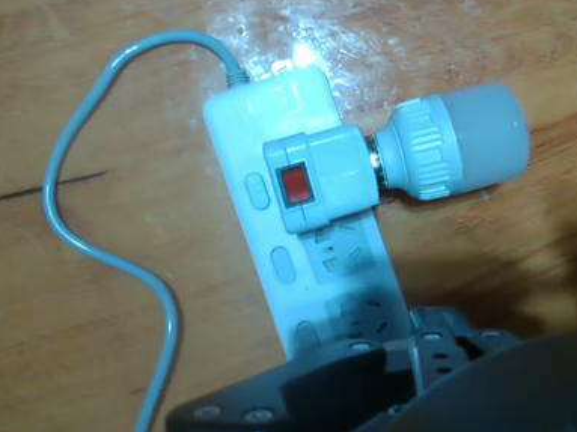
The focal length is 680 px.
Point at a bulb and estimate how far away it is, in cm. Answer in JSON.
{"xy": [449, 146], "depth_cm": 30.2}
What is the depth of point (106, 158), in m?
0.397
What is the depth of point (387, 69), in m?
0.396
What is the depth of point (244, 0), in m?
0.397
